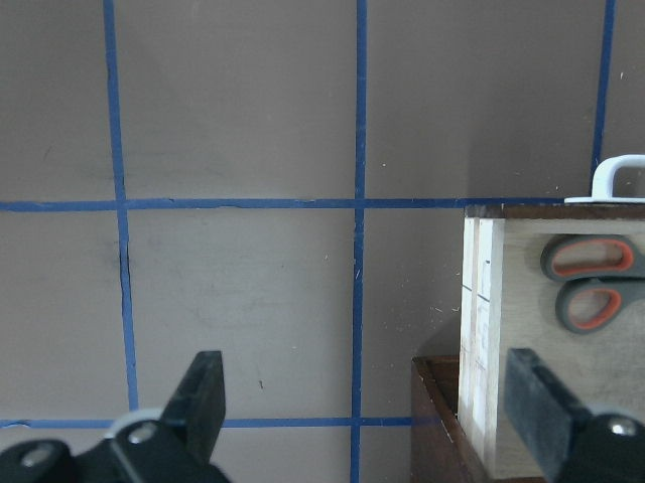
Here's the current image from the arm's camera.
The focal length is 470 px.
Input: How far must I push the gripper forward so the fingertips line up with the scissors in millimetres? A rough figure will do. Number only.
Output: 211
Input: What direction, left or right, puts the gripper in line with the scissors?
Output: right
